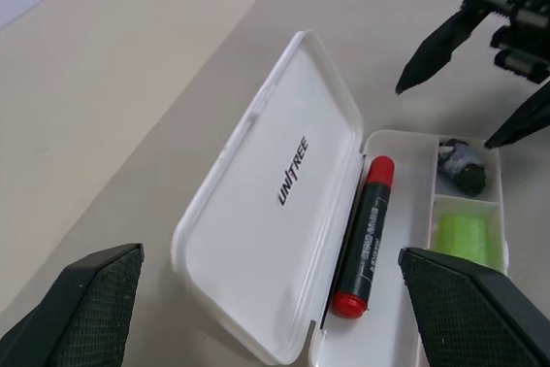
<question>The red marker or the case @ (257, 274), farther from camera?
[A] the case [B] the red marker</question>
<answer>B</answer>
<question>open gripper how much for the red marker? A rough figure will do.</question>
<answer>16 mm</answer>
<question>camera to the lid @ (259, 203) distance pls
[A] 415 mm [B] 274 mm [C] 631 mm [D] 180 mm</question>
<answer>D</answer>
